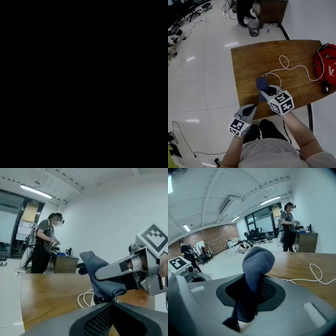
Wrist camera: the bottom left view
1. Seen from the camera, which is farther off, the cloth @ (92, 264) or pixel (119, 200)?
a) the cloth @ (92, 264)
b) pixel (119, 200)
b) pixel (119, 200)
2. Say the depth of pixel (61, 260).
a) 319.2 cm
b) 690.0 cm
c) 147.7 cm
c) 147.7 cm
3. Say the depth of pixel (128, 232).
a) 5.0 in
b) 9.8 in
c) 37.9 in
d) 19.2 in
c) 37.9 in
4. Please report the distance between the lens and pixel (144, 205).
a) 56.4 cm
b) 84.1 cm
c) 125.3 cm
b) 84.1 cm
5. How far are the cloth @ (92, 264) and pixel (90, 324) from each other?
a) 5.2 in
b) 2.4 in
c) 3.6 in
a) 5.2 in
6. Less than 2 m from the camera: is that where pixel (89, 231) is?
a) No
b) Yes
b) Yes
